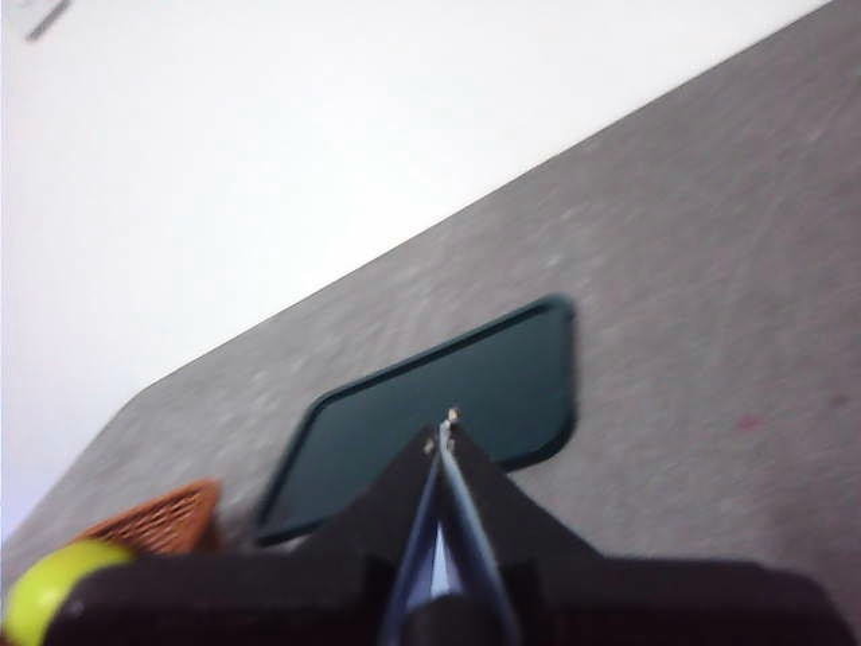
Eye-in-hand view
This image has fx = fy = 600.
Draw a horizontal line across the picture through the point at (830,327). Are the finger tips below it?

yes

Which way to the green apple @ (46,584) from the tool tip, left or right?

left

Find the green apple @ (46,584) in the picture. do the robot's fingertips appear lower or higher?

higher

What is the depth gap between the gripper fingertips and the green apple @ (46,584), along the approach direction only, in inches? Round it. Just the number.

8

